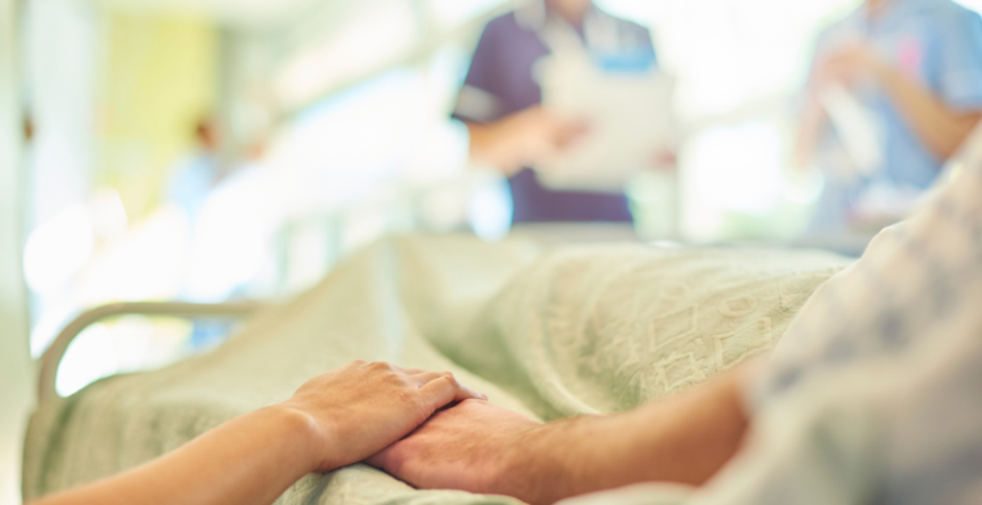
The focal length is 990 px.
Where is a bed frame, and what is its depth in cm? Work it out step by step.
Pixel: (125, 310)
Endpoints: (41, 357), (258, 302)
Span in the image = sqrt((258 - 41)**2 + (357 - 302)**2) = 224 px
Real span ~ 52.0 cm
Distance = focal length * real span / span in the image = 990 * 52.0 / 224 = 229.8 cm
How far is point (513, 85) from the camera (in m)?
3.068
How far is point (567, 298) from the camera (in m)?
1.864
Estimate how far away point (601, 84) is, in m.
2.641
